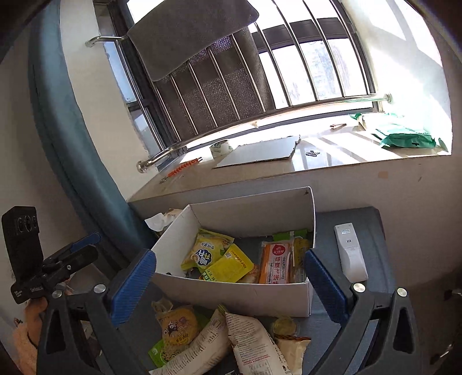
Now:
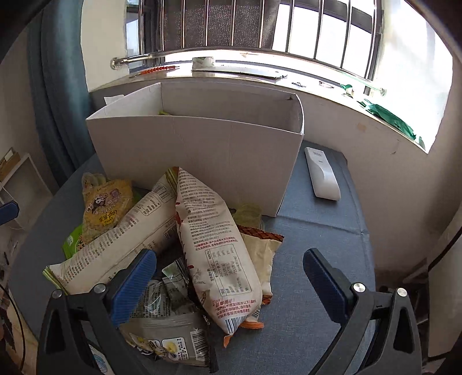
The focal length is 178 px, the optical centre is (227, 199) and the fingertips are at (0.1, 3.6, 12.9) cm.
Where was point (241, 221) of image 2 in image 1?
[279, 330]
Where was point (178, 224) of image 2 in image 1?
[232, 345]
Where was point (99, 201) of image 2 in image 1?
[172, 326]
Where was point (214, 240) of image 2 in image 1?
[254, 358]
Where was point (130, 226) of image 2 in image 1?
[200, 351]
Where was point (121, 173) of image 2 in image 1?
[183, 299]
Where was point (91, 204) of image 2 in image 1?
[166, 329]
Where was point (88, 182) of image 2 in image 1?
[158, 308]
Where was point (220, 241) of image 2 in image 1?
[258, 358]
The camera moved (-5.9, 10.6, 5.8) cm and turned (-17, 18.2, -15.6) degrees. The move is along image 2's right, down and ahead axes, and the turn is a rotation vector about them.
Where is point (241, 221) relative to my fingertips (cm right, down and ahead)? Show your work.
Match in image 1: (279, 330)
Lens distortion: too large to triangulate
Depth ≈ 20.6 cm
Right of the camera = (x − centre x) × depth ÷ focal length = (241 − 227) × 20.6 ÷ 178 = 1.6 cm
Down from the camera = (y − centre y) × depth ÷ focal length = (221 − 199) × 20.6 ÷ 178 = 2.5 cm
From the fingertips = (right, down, depth) − fingertips = (1.6, 2.5, 20.6) − (0.1, 3.6, 12.9) = (1.5, -1.1, 7.7) cm
Between the fingers? no
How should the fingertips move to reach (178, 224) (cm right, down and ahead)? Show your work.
Match in image 1: (232, 345)
Lens distortion: too large to triangulate
Depth ≈ 16.2 cm
Right of the camera = (x − centre x) × depth ÷ focal length = (178 − 227) × 16.2 ÷ 178 = -4.5 cm
Down from the camera = (y − centre y) × depth ÷ focal length = (224 − 199) × 16.2 ÷ 178 = 2.3 cm
From the fingertips = (right, down, depth) − fingertips = (-4.5, 2.3, 16.2) − (0.1, 3.6, 12.9) = (-4.6, -1.3, 3.3) cm
Between the fingers? no
